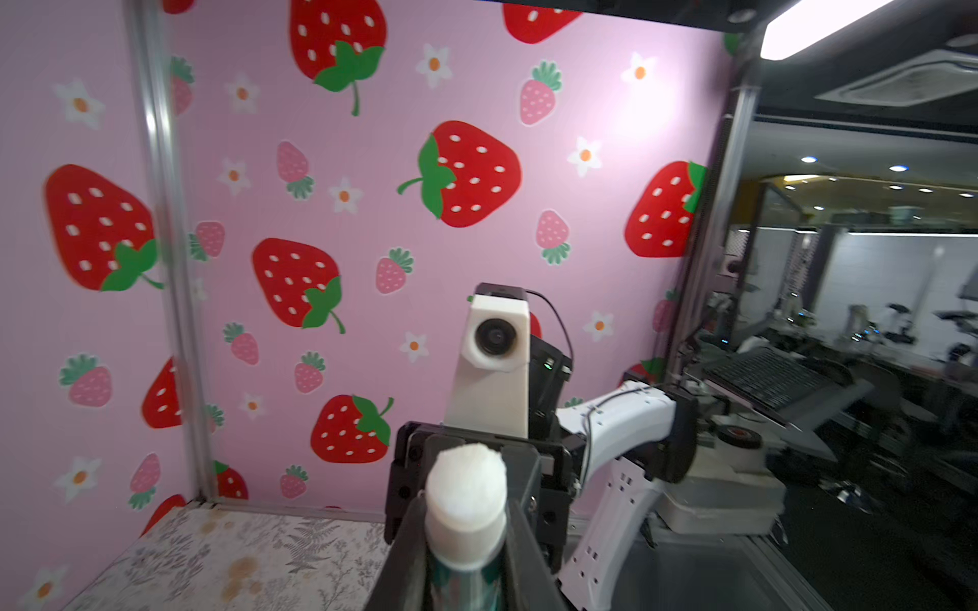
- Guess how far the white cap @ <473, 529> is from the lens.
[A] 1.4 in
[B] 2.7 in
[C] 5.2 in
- [B] 2.7 in
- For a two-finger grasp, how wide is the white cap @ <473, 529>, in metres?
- 0.016 m.
